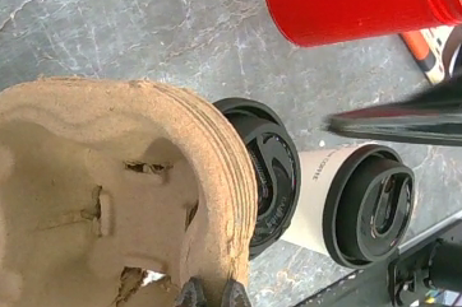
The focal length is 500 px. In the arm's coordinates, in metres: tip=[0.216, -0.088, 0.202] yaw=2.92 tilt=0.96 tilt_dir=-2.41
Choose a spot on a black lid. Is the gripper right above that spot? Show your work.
Black lid: at (275, 161)
Going straight down, the gripper lands at: (127, 260)
Gap right in the picture ≈ 0.102 m
Gap up in the picture ≈ 0.035 m
Picture right, in the arm's axes = (cos(yaw), sin(yaw)) = (cos(2.92), sin(2.92)) = (-0.976, 0.220)
Picture up, in the arm's axes = (-sin(yaw), cos(yaw)) = (-0.220, -0.976)
Move = gap right × picture right + gap up × picture up = 0.102 × (-0.976, 0.220) + 0.035 × (-0.220, -0.976) = (-0.107, -0.012) m
Goal = tip + move = (0.216, -0.088) + (-0.107, -0.012) = (0.109, -0.100) m
Distance to move = √((-0.107)² + (-0.012)²) = 0.108 m
Lined up (within 0.02 m)? 0.108 ≥ 0.02, so no
